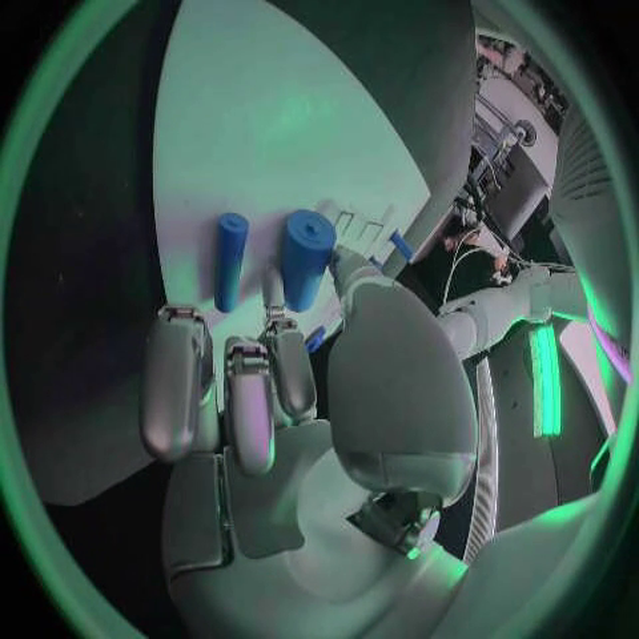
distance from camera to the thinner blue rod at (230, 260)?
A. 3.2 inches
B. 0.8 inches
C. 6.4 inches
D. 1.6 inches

A

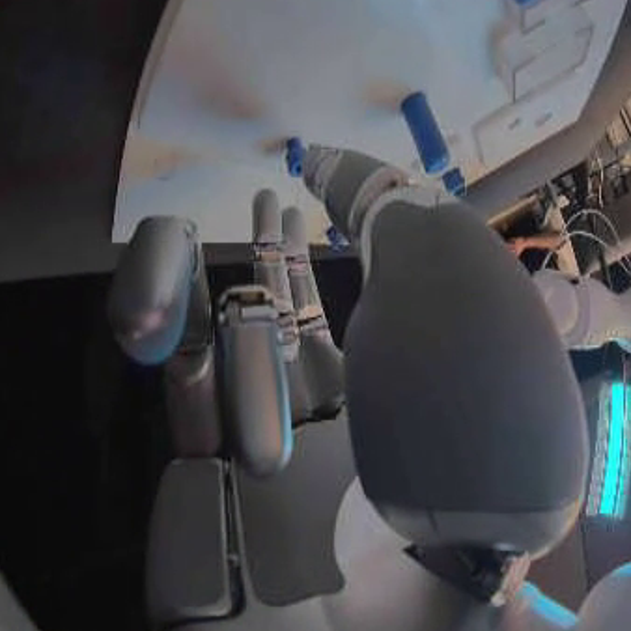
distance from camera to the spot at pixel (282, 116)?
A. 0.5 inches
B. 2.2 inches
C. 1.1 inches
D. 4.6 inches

D

